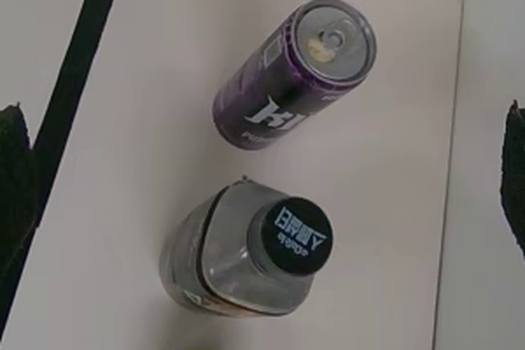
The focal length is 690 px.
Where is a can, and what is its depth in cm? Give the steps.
Position in the image: (282, 81)
Opposite edges: (261, 45), (323, 107)
Size in the image = √((323 - 261)² + (107 - 45)²) = 88 px
Physical size ≈ 5.3 cm
Depth = focal length · physical size / size in the image = 690 · 5.3 / 88 = 41.6 cm
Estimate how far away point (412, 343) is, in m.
0.520
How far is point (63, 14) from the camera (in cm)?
48.9
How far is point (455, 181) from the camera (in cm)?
57.2
